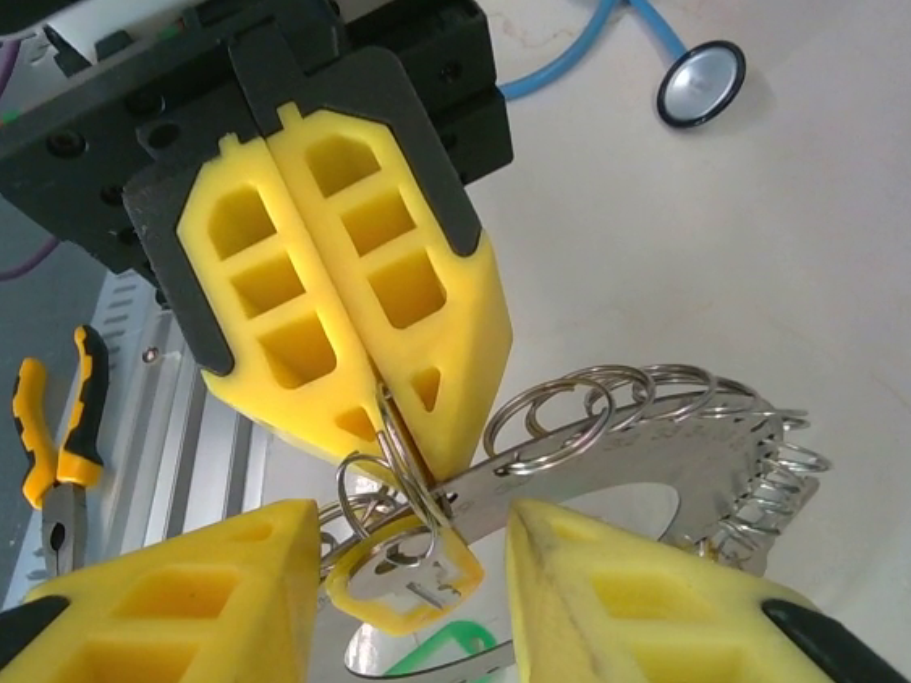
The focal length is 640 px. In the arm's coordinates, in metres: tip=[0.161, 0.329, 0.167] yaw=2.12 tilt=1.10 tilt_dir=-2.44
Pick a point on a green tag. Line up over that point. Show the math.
Green tag: pixel (449, 638)
Spot straight below the gripper: (450, 567)
Gap right in the image ≈ -0.030 m
Gap up in the image ≈ 0.004 m
Image right, in the arm's axes = (cos(yaw), sin(yaw)) = (cos(2.12), sin(2.12)) = (-0.522, 0.853)
Image up, in the arm's axes = (-sin(yaw), cos(yaw)) = (-0.853, -0.522)
Move = gap right × image right + gap up × image up = -0.030 × (-0.522, 0.853) + 0.004 × (-0.853, -0.522) = (0.012, -0.028) m
Target = tip + move = (0.161, 0.329) + (0.012, -0.028) = (0.173, 0.301) m
Length of the move = √(0.012² + (-0.028)²) = 0.030 m
Lined up to begin with (within 0.02 m)? 0.030 ≥ 0.02, so no
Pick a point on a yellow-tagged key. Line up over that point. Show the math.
Yellow-tagged key: pixel (400, 576)
Spot straight below the gripper: (450, 567)
Gap right in the image ≈ -0.009 m
Gap up in the image ≈ -0.001 m
Image right, in the arm's axes = (cos(yaw), sin(yaw)) = (cos(2.12), sin(2.12)) = (-0.522, 0.853)
Image up, in the arm's axes = (-sin(yaw), cos(yaw)) = (-0.853, -0.522)
Move = gap right × image right + gap up × image up = -0.009 × (-0.522, 0.853) + (-0.001) × (-0.853, -0.522) = (0.006, -0.007) m
Target = tip + move = (0.161, 0.329) + (0.006, -0.007) = (0.167, 0.322) m
Length of the move = √(0.006² + (-0.007)²) = 0.009 m
Lined up to begin with (within 0.02 m)? 0.009 < 0.02, so yes
